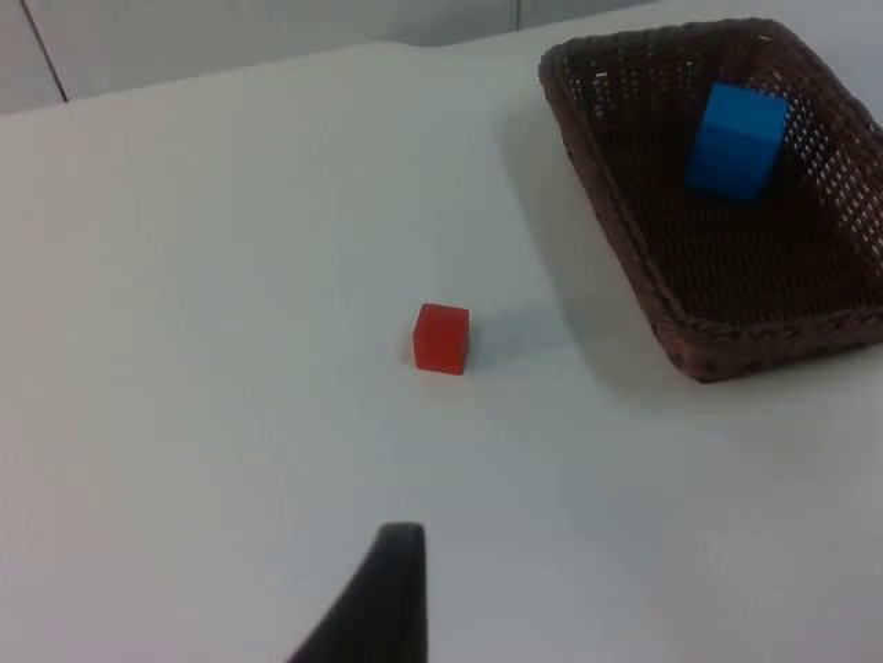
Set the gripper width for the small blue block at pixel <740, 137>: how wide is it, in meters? 0.05 m
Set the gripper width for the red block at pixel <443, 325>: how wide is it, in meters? 0.03 m
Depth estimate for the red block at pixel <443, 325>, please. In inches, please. 19 in
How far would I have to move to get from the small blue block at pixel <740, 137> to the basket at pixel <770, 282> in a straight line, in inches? 4 in
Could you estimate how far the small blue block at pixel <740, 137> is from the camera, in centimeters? 53 cm
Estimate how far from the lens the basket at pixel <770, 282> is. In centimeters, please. 52 cm
